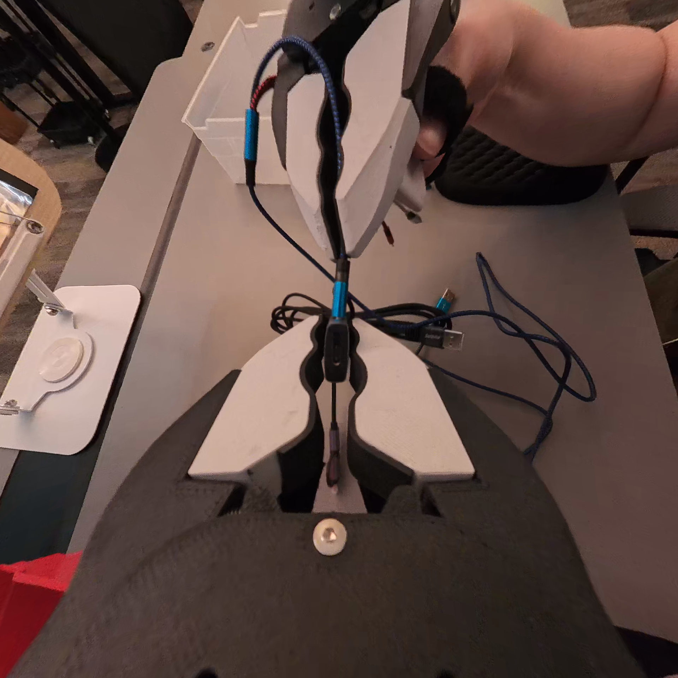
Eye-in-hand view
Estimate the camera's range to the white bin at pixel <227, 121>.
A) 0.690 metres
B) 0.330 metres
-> B)
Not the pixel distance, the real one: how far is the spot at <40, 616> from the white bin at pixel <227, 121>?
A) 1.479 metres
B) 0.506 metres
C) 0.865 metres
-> B)
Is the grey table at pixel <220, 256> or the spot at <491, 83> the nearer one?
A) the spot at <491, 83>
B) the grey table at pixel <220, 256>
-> A)
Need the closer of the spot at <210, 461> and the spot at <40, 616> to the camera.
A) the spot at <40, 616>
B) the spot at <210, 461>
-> B)
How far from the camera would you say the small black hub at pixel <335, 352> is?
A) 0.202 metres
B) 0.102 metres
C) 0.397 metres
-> B)
